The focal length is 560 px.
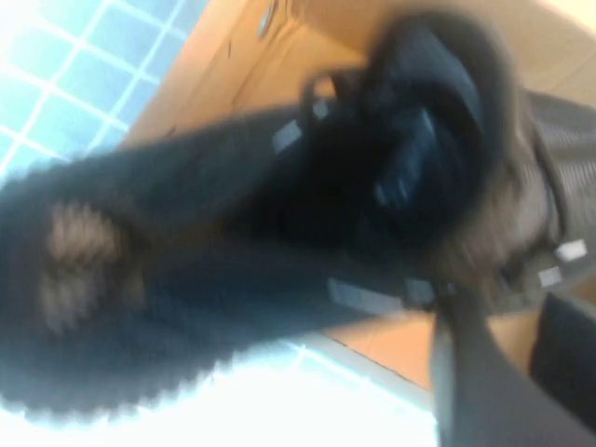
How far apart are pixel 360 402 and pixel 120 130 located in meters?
0.255

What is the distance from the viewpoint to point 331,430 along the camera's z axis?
38.2cm

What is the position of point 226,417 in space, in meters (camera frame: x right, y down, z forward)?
(-0.046, 0.121, 0.377)

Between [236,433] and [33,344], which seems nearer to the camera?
[33,344]

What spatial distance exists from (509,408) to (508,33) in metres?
0.301

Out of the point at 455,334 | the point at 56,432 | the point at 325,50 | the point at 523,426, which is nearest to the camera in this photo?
the point at 523,426

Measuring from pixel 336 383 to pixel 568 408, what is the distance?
0.291 metres

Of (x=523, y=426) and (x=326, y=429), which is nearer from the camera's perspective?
(x=523, y=426)

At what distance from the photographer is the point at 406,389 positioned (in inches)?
15.43

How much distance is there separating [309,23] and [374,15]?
62mm

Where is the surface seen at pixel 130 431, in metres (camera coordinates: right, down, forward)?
(-0.107, 0.128, 0.370)

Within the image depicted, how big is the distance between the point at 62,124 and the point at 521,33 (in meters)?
0.305

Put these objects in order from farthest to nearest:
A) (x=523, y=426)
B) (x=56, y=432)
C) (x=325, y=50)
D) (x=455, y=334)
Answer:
(x=325, y=50) > (x=56, y=432) > (x=455, y=334) > (x=523, y=426)

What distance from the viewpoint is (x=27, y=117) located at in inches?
15.77

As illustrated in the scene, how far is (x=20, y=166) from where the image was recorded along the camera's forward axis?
39.4 cm

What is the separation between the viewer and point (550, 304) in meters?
0.116

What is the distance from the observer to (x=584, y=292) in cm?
40.3

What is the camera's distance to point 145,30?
42.0 cm

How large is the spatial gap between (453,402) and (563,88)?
32.0 centimetres

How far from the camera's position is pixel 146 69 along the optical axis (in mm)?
415

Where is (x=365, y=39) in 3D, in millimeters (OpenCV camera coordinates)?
(49, -137, 398)

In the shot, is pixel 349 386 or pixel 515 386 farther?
pixel 349 386

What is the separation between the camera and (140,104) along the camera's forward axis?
410 millimetres
